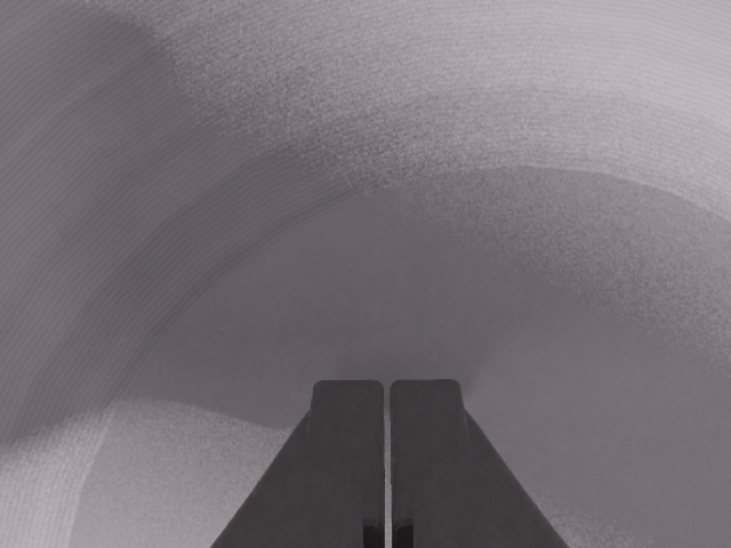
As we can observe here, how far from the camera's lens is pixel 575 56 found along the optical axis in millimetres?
117

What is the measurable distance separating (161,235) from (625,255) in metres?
0.074

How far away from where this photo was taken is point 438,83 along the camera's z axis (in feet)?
0.381

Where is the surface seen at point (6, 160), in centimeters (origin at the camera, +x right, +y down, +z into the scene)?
(-4.8, -1.5, 10.4)

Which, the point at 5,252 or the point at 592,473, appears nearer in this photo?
the point at 5,252

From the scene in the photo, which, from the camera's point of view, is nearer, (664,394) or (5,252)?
(5,252)

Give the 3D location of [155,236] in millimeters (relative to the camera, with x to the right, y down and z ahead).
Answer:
(-31, -5, 114)

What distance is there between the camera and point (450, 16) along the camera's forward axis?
113mm

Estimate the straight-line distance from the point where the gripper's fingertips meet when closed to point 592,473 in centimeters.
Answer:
4.0

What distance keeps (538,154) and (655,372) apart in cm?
4.2

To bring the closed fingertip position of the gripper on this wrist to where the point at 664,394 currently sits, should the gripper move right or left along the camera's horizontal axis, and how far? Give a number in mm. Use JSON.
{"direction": "right", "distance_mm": 47}

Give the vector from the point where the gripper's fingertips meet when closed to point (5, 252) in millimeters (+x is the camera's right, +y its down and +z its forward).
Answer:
(-53, -25, -4)

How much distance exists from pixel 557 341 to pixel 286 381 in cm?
4.5

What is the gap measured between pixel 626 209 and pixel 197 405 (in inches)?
2.98

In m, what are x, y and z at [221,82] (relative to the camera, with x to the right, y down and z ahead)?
(-0.020, -0.027, 0.109)

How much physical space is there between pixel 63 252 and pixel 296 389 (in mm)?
40

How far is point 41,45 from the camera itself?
0.101 metres

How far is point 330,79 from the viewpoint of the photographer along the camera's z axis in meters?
0.113

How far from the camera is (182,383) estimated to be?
119mm

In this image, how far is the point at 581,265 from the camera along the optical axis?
4.93 inches

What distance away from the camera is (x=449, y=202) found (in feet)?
0.400

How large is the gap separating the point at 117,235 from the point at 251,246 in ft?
0.064

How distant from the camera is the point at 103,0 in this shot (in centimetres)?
10.1
